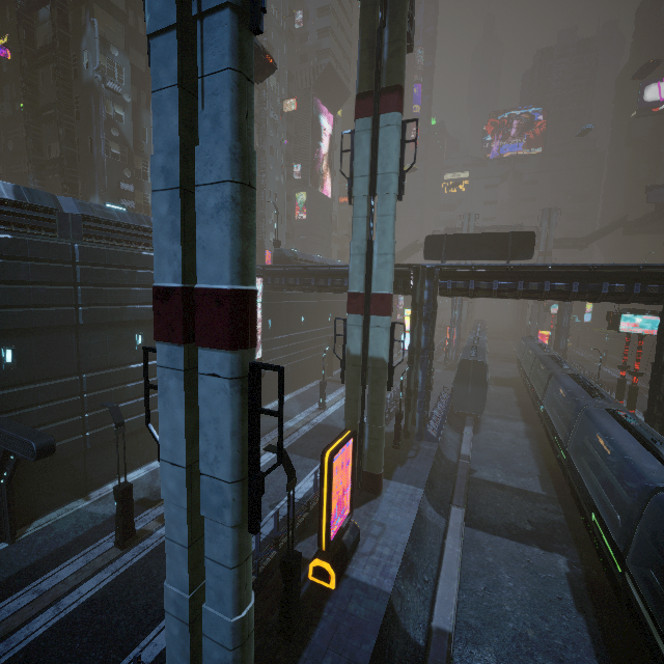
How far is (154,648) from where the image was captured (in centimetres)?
941

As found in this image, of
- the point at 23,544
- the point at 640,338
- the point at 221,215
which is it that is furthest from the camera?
the point at 640,338

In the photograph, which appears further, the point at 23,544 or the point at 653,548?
the point at 23,544

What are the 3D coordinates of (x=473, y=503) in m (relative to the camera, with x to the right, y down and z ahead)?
(7.78, 9.43, 18.23)

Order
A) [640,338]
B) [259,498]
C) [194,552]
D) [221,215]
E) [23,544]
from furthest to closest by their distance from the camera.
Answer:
[640,338], [23,544], [194,552], [259,498], [221,215]

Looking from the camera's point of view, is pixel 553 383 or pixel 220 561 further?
pixel 553 383

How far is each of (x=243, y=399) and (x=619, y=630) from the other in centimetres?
1569

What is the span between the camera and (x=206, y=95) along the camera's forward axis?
5.64m

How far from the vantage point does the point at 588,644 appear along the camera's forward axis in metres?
11.0

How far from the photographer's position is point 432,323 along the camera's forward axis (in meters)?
24.5

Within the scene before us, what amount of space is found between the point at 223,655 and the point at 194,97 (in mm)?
11009

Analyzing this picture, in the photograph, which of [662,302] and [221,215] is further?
[662,302]

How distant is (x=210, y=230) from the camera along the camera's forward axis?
5836 mm

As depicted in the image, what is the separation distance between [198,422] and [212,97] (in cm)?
604

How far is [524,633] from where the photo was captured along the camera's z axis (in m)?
11.3

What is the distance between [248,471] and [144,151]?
34328 millimetres

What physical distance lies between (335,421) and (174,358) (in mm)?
21037

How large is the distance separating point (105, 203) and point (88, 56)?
53.7ft

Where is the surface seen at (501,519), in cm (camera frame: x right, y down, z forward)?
(870, 961, 1703)

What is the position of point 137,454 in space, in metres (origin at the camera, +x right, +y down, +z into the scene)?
(-10.86, 6.86, 18.53)

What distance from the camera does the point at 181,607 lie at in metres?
7.19

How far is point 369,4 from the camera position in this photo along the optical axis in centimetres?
1464

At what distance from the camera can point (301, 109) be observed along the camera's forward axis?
53.6 metres
